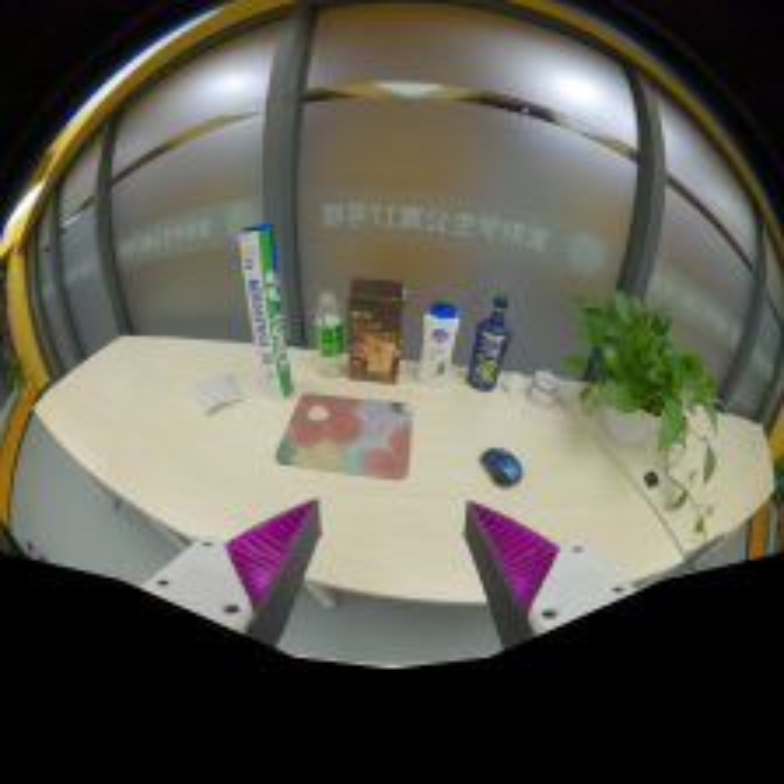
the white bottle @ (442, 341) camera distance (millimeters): 671
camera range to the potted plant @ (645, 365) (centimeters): 47.9
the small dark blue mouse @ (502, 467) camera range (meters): 0.522
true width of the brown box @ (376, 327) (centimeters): 10.8
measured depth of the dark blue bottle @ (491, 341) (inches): 25.9
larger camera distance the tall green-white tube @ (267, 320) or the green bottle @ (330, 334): green bottle
